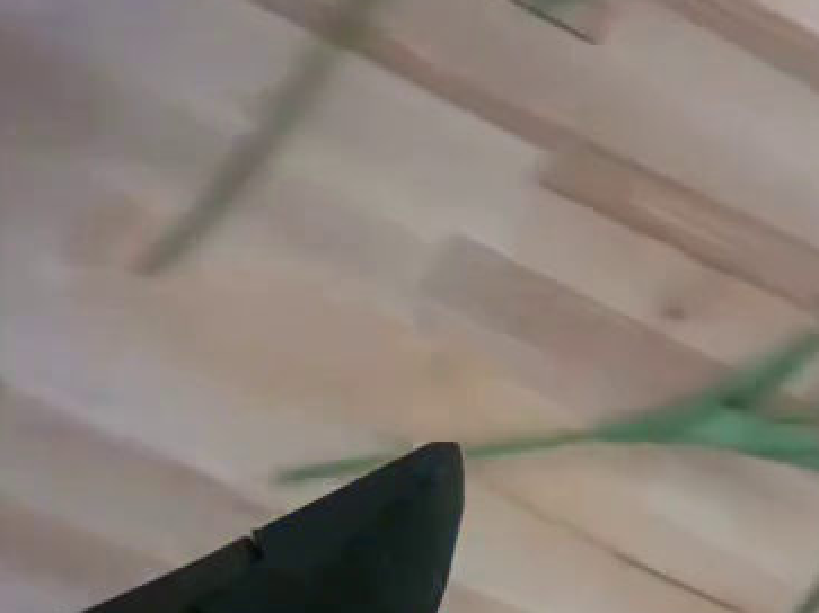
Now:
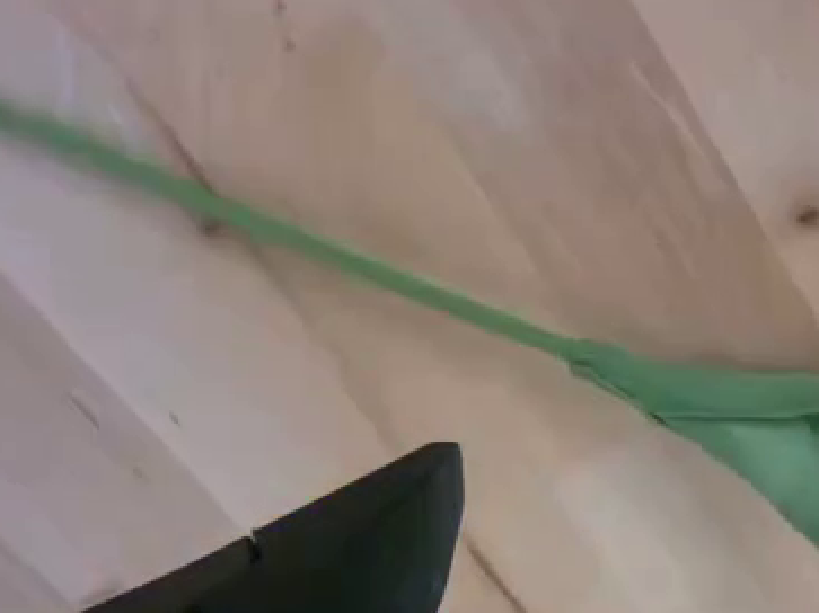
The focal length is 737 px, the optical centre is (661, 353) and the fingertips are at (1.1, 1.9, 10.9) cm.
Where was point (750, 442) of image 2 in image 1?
[714, 427]
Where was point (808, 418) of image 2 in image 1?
[729, 403]
